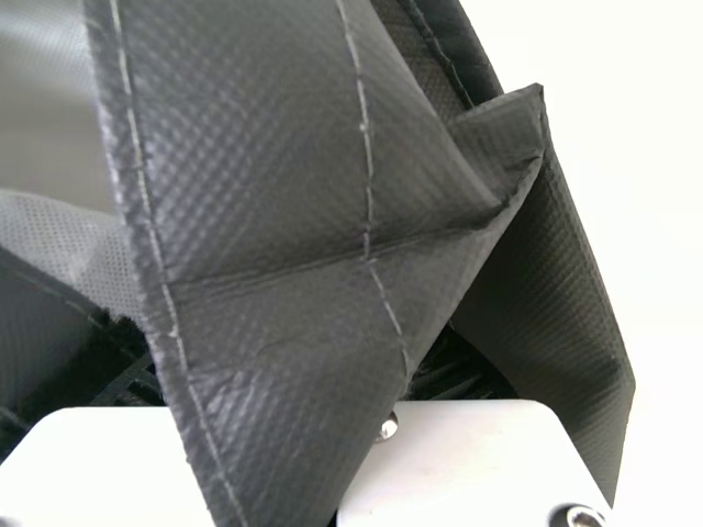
How far is pixel 613,159 from pixel 610,54?
Options: 159 mm | 78 mm

78 mm

For this image, determine the depth of pixel 679,103.
Options: 427 mm | 140 mm | 244 mm | 80 mm

244 mm

From the camera, how far is pixel 623,225?
Options: 161 mm | 77 mm | 337 mm | 37 mm

337 mm

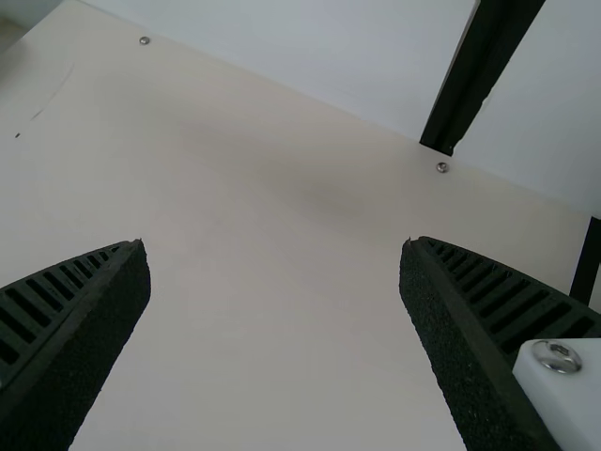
How far is pixel 240,205 from pixel 536,325?
Options: 628 mm | 353 mm | 1990 mm | 1118 mm

353 mm

For this image, determine the depth of pixel 370,143.
Options: 1354 mm | 2400 mm | 431 mm | 763 mm

431 mm

From the camera, how far is pixel 506,315?
Options: 76 mm | 51 mm

76 mm

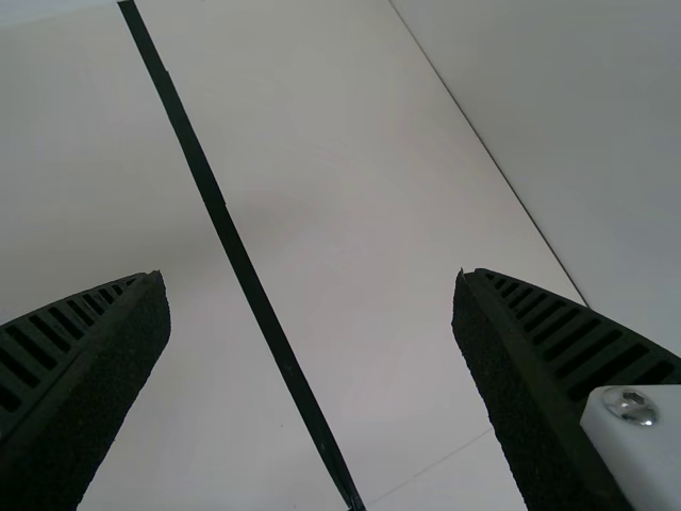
How far is pixel 22,59 from pixel 521,385?
Options: 878 mm | 584 mm | 388 mm | 258 mm

584 mm

For this image, determine the depth of pixel 245,294.
Options: 173 mm | 263 mm | 399 mm | 114 mm

399 mm

From the camera, how far is pixel 22,59?
Options: 450 mm | 683 mm

450 mm

